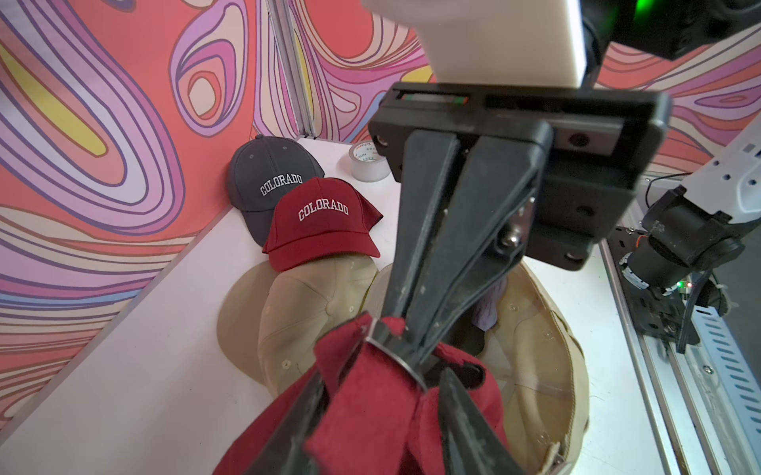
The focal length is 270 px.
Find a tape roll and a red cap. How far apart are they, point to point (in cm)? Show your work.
Tape roll: at (371, 169), depth ≈ 59.2 cm
Red cap: at (323, 220), depth ≈ 41.0 cm
Offset across the image ≈ 13.3 cm
Depth offset = 59.2 - 41.0 = 18.2 cm
Straight-line distance = √(offset across the image² + depth offset²) = √(13.3² + 18.2²) = 22.5 cm
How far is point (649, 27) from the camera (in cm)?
14.3
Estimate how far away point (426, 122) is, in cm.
10.6
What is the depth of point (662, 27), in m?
0.138
